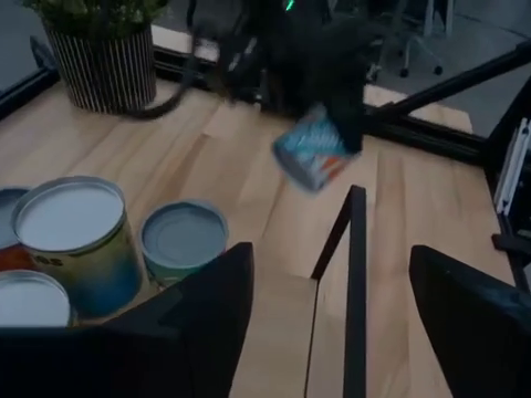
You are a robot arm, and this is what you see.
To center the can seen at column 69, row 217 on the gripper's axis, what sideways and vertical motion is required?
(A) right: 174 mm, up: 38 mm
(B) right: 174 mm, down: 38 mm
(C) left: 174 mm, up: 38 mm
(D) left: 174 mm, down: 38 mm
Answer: (D) left: 174 mm, down: 38 mm
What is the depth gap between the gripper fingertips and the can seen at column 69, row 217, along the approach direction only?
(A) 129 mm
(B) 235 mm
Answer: (A) 129 mm
